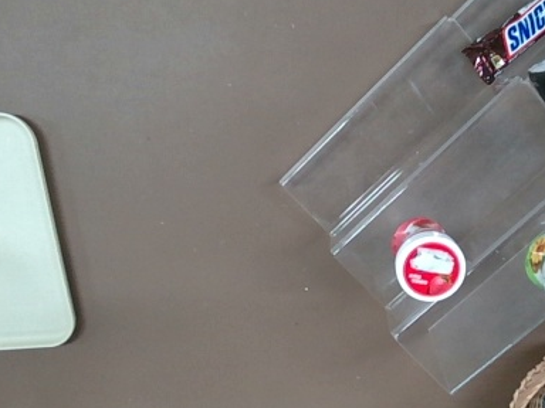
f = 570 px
Q: Any tray in view?
A: Yes.
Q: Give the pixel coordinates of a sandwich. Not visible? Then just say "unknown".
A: unknown
Q: What's the distance to the spot at (156, 128) from the camera position? Answer in a sentence.
A: The camera is separated from the spot at (156, 128) by 59.2 centimetres.
